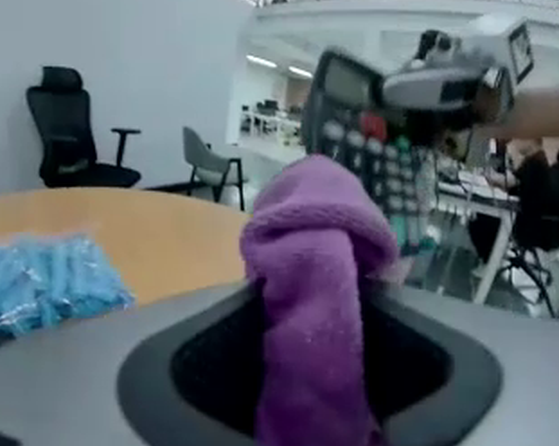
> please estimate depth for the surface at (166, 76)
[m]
The depth is 2.196 meters.
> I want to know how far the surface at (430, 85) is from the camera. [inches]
It's about 6.9 inches away.
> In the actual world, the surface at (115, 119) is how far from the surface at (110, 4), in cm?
Roughly 94.1 centimeters in a straight line.
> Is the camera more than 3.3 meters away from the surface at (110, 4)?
No
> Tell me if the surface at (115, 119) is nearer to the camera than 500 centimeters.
Yes
